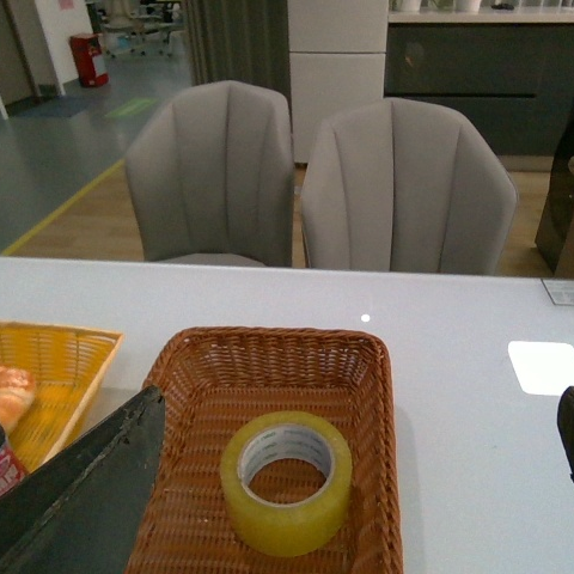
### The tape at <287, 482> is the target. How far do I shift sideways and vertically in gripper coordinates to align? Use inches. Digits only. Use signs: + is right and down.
[-1.6, 12.4]

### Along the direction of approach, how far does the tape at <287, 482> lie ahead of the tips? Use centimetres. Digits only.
22.7

